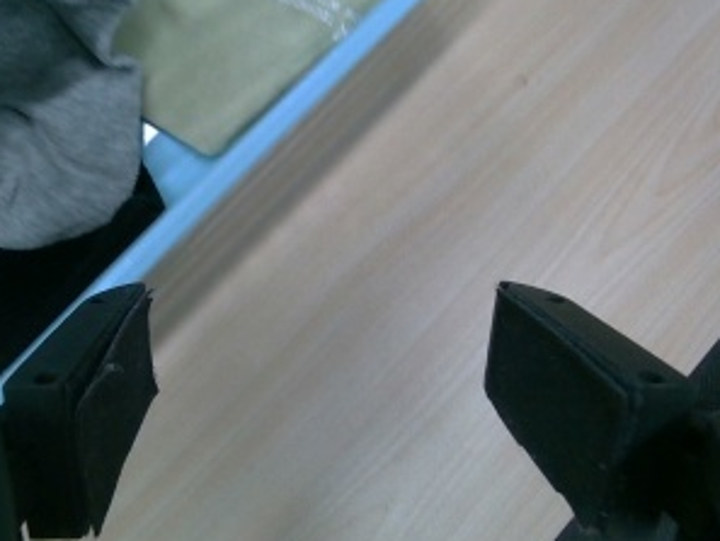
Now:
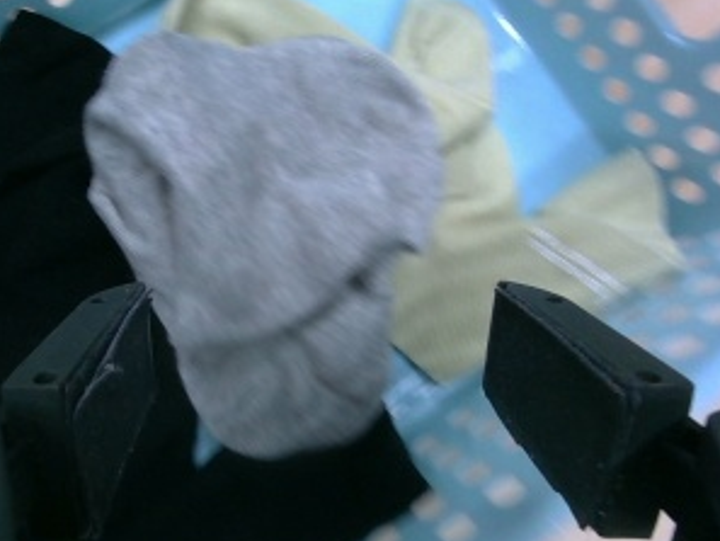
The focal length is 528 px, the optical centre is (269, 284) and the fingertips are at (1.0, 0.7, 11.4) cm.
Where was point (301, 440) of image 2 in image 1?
[59, 219]
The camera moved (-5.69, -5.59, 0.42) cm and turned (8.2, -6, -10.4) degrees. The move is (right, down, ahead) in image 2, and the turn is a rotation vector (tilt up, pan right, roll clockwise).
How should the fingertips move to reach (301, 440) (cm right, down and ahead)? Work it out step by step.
In image 1: (59, 219)
Lens distortion: small
Without the rotation = (59, 219) rotated by (-8.2, 6, 10.4) degrees = (130, 265)
Parallax in y = 265 − 440 = -175 px
Pixels from centre = 265 − 284 = -19 px
Depth = (focal length × move down − pixels from centre × move ahead) / parallax = (528 × (-5.59) − (-19) × 0.42) / (-175) = (-2951.52 − (-7.98)) / (-175) = -2943.54 / (-175) = 16.8 cm
Right of the camera = (x − centre x) × depth / focal length = (301 − 269) × 16.8 / 528 = 1.0 cm
Down from the camera = (y − centre y) × depth / focal length = (440 − 284) × 16.8 / 528 = 5.0 cm
Offset = (right, down, depth) − fingertips = (1.0, 5.0, 16.8) − (1.0, 0.7, 11.4) = (0.0, 4.3, 5.4) cm
If I closed now, would that point be between the fingertips? no
